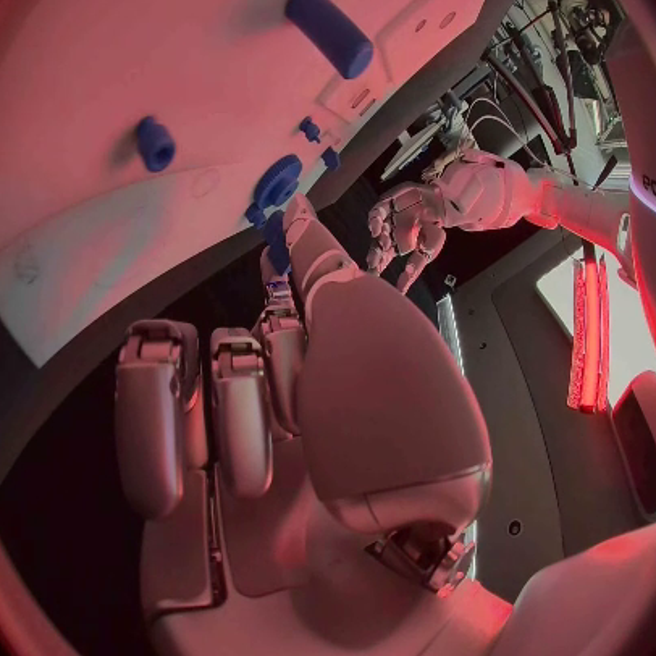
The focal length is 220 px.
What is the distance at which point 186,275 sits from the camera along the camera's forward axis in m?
0.247

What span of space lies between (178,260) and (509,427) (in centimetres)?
194.3

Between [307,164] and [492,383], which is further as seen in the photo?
[492,383]

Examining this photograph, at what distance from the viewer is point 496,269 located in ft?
7.311

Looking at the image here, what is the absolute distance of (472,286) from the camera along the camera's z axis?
243.0 cm

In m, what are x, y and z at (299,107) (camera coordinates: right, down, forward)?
(-0.022, -0.138, 0.135)

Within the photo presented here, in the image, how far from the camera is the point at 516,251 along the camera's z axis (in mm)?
2068

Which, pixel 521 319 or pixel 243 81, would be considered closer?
pixel 243 81

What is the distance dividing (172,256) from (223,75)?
0.146m

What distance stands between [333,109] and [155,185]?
0.525ft

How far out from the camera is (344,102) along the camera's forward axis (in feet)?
0.535

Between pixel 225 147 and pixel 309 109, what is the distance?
8.6cm

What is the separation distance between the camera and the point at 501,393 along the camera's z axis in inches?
56.41

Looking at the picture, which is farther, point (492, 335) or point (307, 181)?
point (492, 335)

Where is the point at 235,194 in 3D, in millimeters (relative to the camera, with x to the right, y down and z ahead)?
(-88, -99, 177)

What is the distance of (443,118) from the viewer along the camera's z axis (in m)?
1.114

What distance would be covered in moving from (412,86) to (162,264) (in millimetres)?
403

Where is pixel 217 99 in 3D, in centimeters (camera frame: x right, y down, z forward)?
(-5.3, -8.6, 7.2)

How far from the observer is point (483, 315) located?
204.0 cm

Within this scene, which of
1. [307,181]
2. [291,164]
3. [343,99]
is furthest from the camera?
[307,181]

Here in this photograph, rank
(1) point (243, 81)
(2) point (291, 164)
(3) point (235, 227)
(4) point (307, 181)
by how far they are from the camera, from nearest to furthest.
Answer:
(1) point (243, 81) < (2) point (291, 164) < (3) point (235, 227) < (4) point (307, 181)

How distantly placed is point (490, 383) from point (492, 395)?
97 mm

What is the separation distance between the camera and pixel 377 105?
22.5 cm
